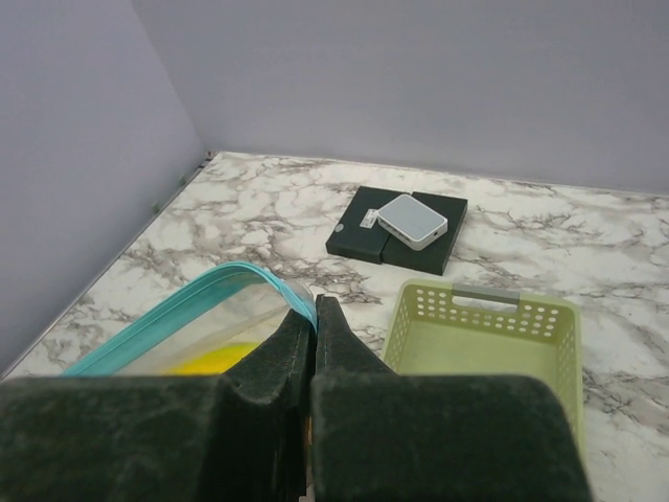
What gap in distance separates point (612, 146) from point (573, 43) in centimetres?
18.6

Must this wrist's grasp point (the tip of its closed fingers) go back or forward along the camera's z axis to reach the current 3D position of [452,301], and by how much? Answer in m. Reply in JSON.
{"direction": "forward", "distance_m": 0.388}

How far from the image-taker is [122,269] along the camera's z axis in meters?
0.80

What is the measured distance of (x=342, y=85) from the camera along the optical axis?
0.77 meters

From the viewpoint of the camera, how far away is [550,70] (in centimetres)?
60.8

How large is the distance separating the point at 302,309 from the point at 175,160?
3.202 ft

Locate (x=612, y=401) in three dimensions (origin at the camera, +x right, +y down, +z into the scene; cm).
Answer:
(32.1, 17.2, 47.4)

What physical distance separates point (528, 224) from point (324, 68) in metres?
0.46

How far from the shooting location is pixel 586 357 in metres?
0.51

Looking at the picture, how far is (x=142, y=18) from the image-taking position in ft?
2.75

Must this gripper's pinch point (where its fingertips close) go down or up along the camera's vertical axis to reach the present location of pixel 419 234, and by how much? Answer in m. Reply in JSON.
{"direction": "up", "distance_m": 0.050}

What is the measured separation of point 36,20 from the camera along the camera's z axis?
67.9 centimetres

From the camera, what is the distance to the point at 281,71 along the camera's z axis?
80.5cm

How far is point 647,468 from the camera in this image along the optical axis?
0.42 m

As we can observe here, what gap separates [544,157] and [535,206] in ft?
0.30

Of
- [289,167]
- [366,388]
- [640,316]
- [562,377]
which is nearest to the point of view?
[366,388]

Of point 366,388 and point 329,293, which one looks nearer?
point 366,388

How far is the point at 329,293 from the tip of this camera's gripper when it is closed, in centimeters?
51.3

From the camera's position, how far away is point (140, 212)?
0.93m

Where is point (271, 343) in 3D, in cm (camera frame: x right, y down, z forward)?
(-1.6, 2.2, 9.9)

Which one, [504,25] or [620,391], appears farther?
[504,25]

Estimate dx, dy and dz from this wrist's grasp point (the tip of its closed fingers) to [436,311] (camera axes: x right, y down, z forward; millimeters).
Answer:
(141, 58, 411)

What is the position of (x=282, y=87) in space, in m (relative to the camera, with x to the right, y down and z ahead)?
(-0.112, -0.340, 0.832)

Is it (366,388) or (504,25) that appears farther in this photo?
(504,25)

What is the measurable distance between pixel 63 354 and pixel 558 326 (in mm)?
761

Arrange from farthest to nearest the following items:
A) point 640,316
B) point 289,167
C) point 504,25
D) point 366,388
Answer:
point 289,167 > point 504,25 > point 640,316 > point 366,388

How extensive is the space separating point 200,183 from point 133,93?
0.23 meters
